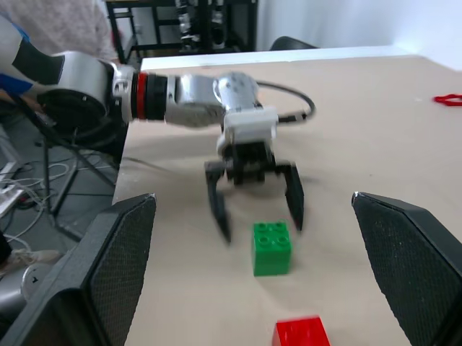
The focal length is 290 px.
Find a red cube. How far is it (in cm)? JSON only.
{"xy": [301, 333], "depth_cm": 17.5}
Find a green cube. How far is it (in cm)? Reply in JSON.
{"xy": [271, 248], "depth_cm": 22.6}
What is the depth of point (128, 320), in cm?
7.2
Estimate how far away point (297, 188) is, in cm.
29.7
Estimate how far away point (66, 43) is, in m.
0.972
